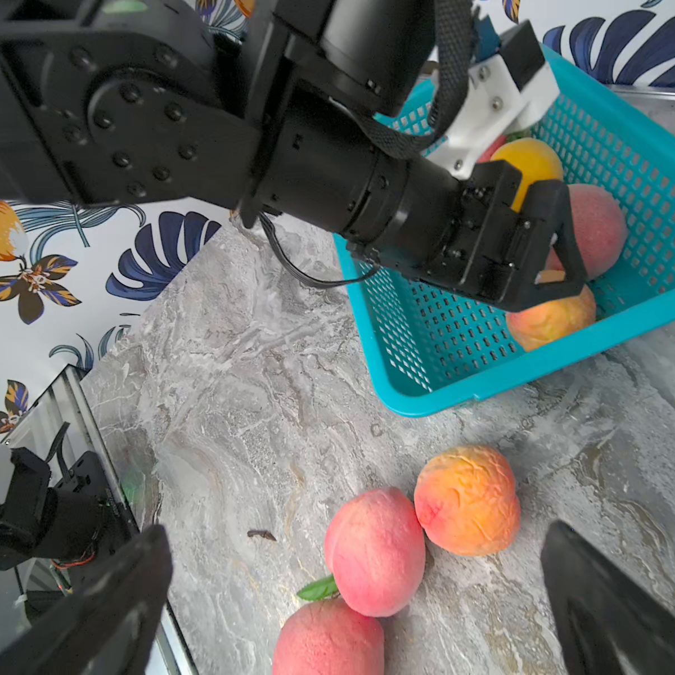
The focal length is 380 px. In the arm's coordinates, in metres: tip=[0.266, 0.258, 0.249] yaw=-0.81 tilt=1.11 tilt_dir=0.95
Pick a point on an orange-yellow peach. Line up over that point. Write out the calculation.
Orange-yellow peach: at (464, 490)
Going straight down, the gripper lands at: (478, 592)
Error right in the image ≈ 0.008 m (measured in the arm's xy plane; from this camera angle, the point appears left of the landing spot)
Error up in the image ≈ 0.050 m
Image right, in the arm's axes = (cos(yaw), sin(yaw)) = (cos(-0.81), sin(-0.81)) = (0.689, -0.724)
Image up, in the arm's axes = (-sin(yaw), cos(yaw)) = (0.724, 0.689)
Move = error right × image right + error up × image up = 0.008 × (0.689, -0.724) + 0.050 × (0.724, 0.689) = (0.042, 0.029) m
Target = tip + move = (0.266, 0.258) + (0.042, 0.029) = (0.308, 0.287) m
Distance to move = √(0.042² + 0.029²) = 0.051 m
Lined up before moving (within 0.02 m)? 0.051 ≥ 0.02, so no
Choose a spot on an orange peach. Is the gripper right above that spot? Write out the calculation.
Orange peach: at (551, 319)
Going straight down, the gripper lands at: (478, 592)
Error right in the image ≈ 0.088 m
Error up in the image ≈ 0.156 m
Image right, in the arm's axes = (cos(yaw), sin(yaw)) = (cos(-0.81), sin(-0.81)) = (0.689, -0.724)
Image up, in the arm's axes = (-sin(yaw), cos(yaw)) = (0.724, 0.689)
Move = error right × image right + error up × image up = 0.088 × (0.689, -0.724) + 0.156 × (0.724, 0.689) = (0.174, 0.044) m
Target = tip + move = (0.266, 0.258) + (0.174, 0.044) = (0.440, 0.302) m
Distance to move = √(0.174² + 0.044²) = 0.179 m
Lined up (within 0.02 m)? 0.179 ≥ 0.02, so no
